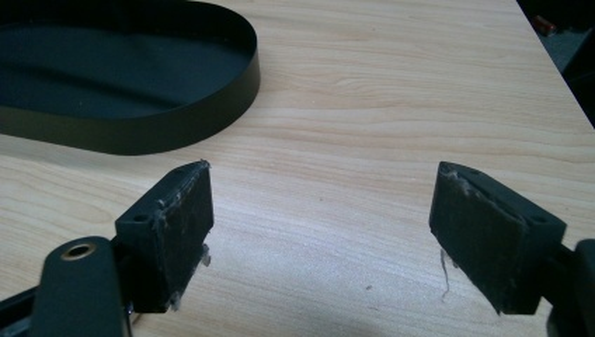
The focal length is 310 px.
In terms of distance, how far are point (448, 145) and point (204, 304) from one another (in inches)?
6.59

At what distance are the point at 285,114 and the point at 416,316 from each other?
0.472 feet

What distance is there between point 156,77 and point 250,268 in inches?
6.90

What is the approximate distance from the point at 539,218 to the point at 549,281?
0.013 m

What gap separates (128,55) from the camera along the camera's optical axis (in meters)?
0.260

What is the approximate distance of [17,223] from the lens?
6.14 inches

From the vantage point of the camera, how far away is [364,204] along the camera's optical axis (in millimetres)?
165

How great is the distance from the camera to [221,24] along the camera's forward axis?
0.266m

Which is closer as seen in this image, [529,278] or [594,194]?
[529,278]

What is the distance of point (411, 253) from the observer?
146 mm

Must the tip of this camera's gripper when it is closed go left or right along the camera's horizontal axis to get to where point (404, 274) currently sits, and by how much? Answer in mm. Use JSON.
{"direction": "right", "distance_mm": 41}

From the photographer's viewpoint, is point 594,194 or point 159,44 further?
point 159,44

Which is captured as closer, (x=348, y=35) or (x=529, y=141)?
(x=529, y=141)

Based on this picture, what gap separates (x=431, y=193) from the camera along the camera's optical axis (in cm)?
17.0

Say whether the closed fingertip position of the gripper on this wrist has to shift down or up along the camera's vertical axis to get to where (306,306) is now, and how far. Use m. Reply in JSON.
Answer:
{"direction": "down", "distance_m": 0.053}

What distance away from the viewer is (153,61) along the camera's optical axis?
0.253 metres

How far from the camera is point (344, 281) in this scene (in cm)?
13.8

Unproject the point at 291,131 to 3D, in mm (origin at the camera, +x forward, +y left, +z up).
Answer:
(202, 4, 24)

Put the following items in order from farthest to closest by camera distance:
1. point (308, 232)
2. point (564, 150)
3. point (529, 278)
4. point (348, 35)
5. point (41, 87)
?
point (348, 35) → point (41, 87) → point (564, 150) → point (308, 232) → point (529, 278)

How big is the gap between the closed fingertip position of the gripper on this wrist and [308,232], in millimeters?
49

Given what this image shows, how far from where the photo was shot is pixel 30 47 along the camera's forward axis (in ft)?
0.885

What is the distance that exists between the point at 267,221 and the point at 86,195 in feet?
0.335

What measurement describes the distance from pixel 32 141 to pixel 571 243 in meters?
0.313

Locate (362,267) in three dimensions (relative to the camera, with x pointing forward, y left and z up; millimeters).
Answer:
(142, -31, -46)

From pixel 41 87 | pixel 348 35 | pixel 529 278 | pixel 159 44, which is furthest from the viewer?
pixel 348 35

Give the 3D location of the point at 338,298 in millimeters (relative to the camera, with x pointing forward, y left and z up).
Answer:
(133, -18, -57)

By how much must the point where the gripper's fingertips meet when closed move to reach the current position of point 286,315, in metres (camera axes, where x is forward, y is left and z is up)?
(0.016, 0.013, -0.055)
